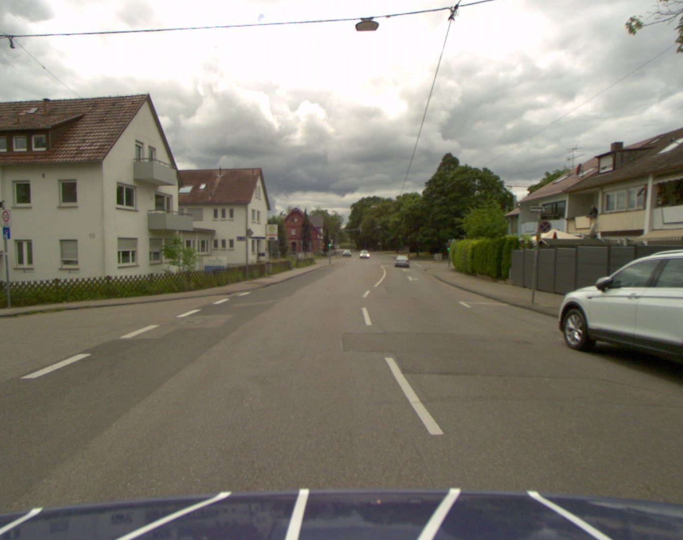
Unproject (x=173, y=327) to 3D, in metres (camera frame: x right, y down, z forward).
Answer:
(-4.10, 1.38, 10.39)

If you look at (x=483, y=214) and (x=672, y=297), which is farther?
(x=483, y=214)

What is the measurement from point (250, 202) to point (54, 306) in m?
30.2

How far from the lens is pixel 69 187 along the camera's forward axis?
22.7m

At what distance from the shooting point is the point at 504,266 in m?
25.6

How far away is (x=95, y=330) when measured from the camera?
10378mm

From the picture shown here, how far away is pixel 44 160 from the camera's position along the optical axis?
20633 millimetres

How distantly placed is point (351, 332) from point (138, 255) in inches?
784

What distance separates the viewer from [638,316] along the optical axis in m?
6.31

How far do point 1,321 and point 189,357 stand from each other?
31.2 feet

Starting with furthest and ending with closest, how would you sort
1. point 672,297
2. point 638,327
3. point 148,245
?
point 148,245, point 638,327, point 672,297

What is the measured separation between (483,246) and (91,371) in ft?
89.6

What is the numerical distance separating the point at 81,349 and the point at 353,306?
6.82m

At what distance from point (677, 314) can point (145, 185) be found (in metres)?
25.4

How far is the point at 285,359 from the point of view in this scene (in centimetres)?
726

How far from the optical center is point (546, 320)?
1125 centimetres

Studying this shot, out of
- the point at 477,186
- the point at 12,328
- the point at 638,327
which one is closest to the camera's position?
the point at 638,327

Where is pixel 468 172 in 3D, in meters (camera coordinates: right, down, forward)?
(21.56, -17.04, 80.05)

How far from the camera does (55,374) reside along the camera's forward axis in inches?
261

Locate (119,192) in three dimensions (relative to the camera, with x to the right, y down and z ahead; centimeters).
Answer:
(-1334, -460, 2545)

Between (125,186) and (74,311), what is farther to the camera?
(125,186)

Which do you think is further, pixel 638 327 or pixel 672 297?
pixel 638 327

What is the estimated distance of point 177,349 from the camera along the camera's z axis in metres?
8.20
